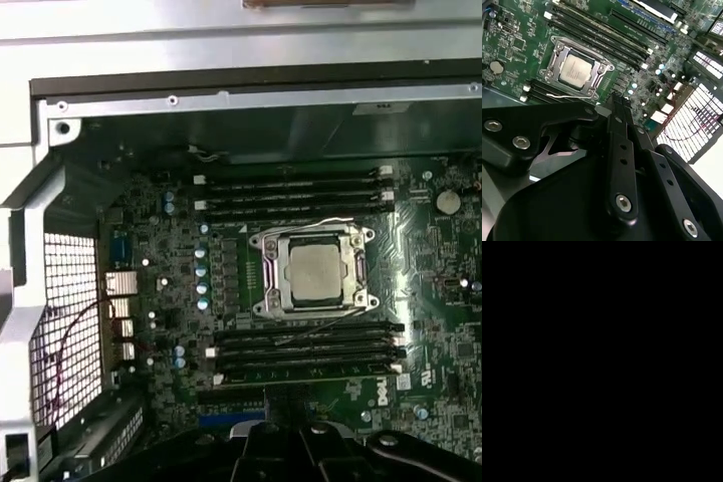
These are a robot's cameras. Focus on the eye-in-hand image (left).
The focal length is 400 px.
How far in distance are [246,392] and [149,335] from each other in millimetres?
90

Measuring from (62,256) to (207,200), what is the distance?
0.396ft

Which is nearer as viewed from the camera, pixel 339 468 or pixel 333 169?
pixel 339 468

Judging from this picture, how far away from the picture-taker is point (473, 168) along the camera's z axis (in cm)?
32.2

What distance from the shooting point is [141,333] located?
0.325 m

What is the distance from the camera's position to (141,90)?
0.594 feet

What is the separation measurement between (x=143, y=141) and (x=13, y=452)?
178 millimetres

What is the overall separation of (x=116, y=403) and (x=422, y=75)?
28.4 centimetres

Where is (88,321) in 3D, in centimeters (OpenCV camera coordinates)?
(-10.3, 5.5, 27.4)

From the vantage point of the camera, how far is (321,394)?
31.9 cm

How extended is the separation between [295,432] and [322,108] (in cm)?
14.2

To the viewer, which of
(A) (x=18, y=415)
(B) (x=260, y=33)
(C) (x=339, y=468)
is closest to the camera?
(C) (x=339, y=468)

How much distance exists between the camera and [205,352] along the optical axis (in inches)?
12.71

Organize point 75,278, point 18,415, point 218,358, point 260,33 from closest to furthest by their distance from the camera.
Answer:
point 18,415
point 75,278
point 218,358
point 260,33

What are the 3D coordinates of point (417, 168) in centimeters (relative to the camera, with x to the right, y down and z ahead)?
(14.7, -6.1, 32.4)

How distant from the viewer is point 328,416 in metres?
0.318

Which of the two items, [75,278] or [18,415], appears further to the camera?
[75,278]

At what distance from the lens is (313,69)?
0.178 metres

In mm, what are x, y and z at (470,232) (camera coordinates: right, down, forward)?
(191, -7, 321)

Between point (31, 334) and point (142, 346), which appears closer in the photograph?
point (31, 334)

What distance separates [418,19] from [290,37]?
117 mm

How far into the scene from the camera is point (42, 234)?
0.197 m

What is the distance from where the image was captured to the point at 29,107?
182mm
